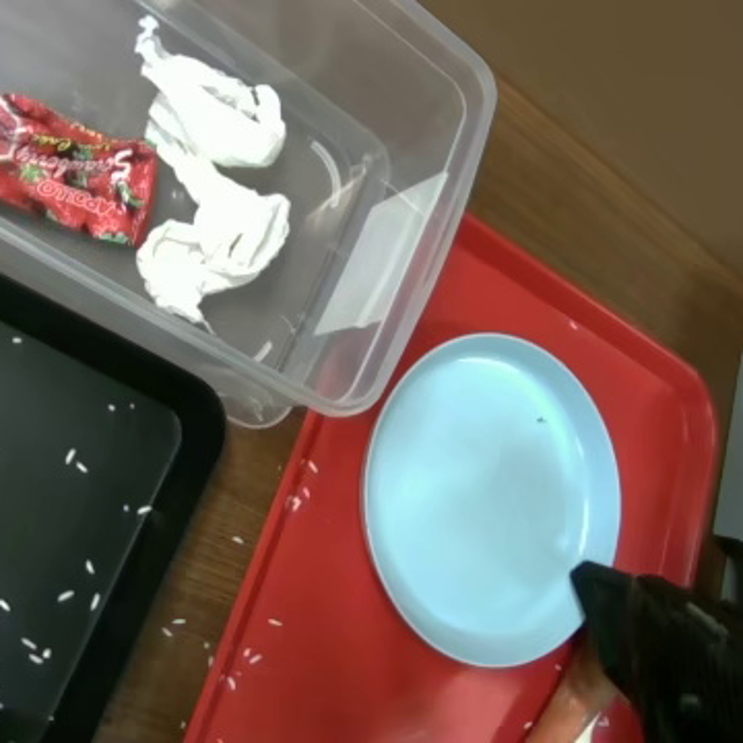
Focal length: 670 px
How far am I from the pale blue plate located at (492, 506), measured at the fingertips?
Looks like 32.4 cm.
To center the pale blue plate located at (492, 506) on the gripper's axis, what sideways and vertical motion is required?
The gripper should go 11.3 cm right and 17.2 cm down.
